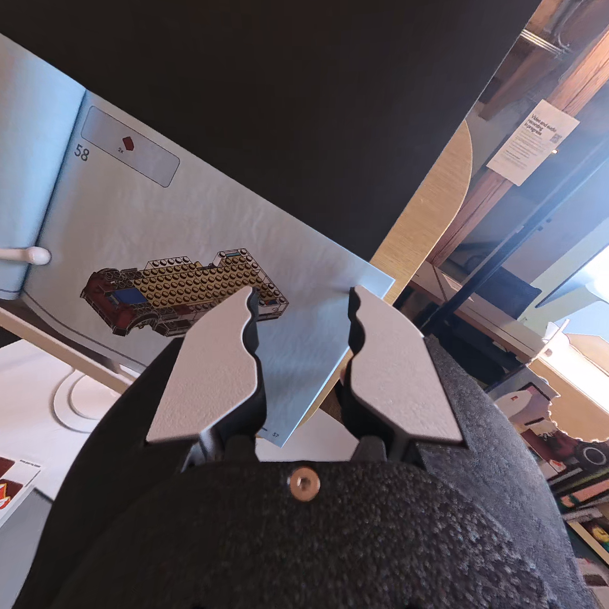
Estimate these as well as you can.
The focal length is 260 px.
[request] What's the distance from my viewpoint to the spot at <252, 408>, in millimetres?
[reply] 71 millimetres
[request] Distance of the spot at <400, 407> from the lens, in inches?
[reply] 2.7 inches
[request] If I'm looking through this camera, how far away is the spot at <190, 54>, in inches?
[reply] 4.9 inches
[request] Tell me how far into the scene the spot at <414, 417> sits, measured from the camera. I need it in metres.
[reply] 0.066 metres
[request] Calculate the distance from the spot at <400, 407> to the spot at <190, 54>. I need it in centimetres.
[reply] 17.9 centimetres
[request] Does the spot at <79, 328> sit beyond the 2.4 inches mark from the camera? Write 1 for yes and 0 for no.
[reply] 1
